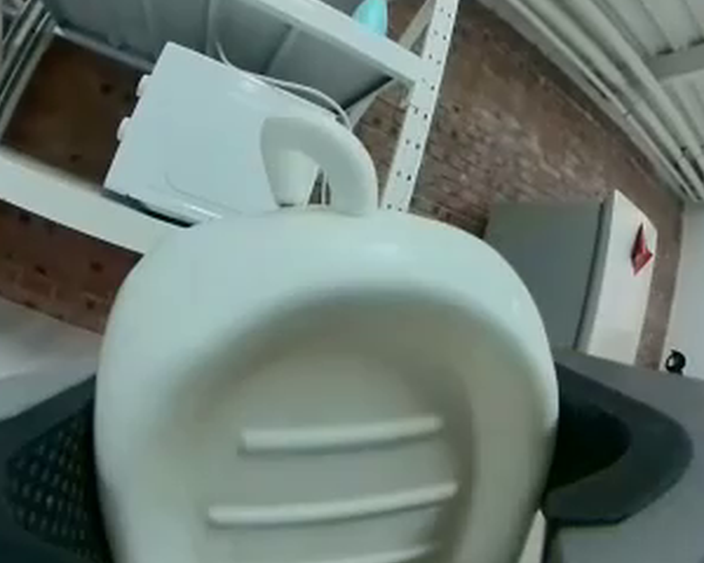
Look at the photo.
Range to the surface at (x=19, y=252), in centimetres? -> 80.3 cm or so.
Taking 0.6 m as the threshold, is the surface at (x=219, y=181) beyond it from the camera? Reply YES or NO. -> NO.
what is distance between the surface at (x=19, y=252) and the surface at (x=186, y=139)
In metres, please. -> 0.839 m or so.
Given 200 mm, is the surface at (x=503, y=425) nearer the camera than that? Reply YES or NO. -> YES.
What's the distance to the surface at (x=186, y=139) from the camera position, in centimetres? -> About 43.0 cm.
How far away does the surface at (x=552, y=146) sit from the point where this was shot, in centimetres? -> Looks like 171.8 cm.
